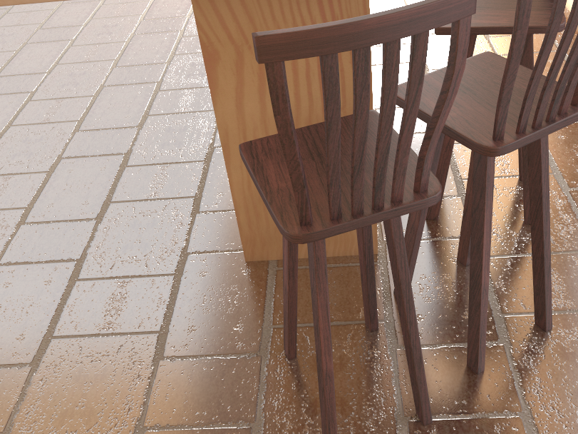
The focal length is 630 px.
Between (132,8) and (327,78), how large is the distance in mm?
4472

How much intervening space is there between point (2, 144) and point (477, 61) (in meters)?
2.74

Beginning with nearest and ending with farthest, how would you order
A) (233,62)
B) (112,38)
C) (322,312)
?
(322,312), (233,62), (112,38)

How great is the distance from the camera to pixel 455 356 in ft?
6.86

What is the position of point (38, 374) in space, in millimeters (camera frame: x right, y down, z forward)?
(-871, 547, 2240)

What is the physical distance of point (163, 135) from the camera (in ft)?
11.3

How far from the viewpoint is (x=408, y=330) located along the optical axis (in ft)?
5.58

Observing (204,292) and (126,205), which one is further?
(126,205)

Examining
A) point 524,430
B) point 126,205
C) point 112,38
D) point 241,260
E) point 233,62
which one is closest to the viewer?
point 524,430

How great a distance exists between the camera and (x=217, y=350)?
7.32 feet

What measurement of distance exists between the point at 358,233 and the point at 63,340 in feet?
3.95

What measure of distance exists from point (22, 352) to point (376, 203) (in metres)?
1.59

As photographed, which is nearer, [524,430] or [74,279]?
[524,430]

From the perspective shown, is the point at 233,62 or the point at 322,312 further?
the point at 233,62

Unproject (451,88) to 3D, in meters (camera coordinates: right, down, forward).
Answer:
(0.31, -0.25, 1.20)

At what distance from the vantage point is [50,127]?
366 centimetres

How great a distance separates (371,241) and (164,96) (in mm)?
2322

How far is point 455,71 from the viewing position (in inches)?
46.0

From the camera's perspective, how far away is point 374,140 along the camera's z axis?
1.59 m

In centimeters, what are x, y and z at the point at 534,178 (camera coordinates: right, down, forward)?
(71, -11, 181)

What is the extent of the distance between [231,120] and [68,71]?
254 cm

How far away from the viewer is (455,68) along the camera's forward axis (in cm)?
116

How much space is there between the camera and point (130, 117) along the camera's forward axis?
3651 mm
